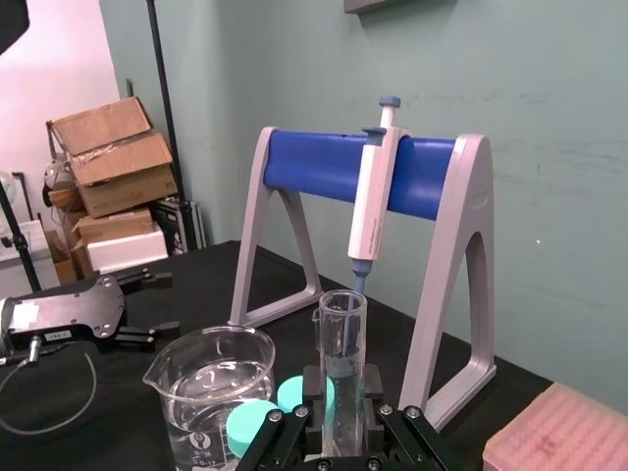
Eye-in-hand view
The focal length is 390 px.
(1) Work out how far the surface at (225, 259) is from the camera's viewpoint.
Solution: roughly 81 cm
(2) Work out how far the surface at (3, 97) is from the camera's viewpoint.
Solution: roughly 210 cm
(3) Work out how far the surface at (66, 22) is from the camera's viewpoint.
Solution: roughly 216 cm
